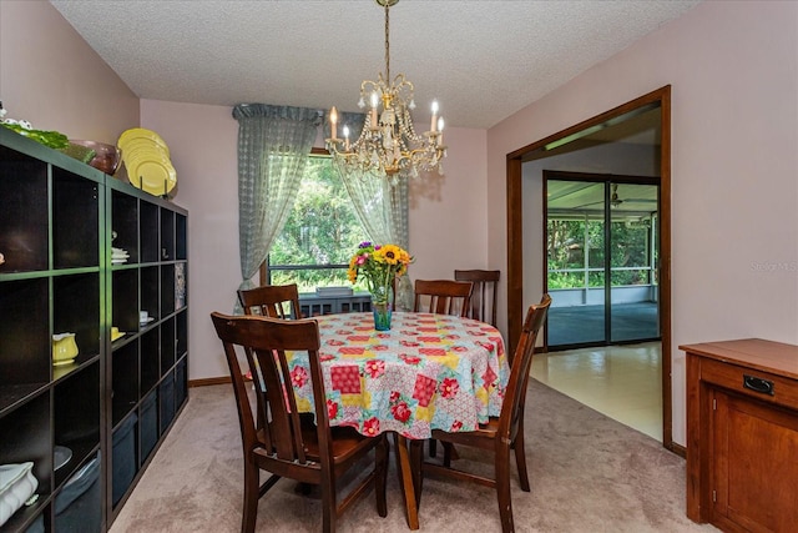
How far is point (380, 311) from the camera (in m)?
2.15
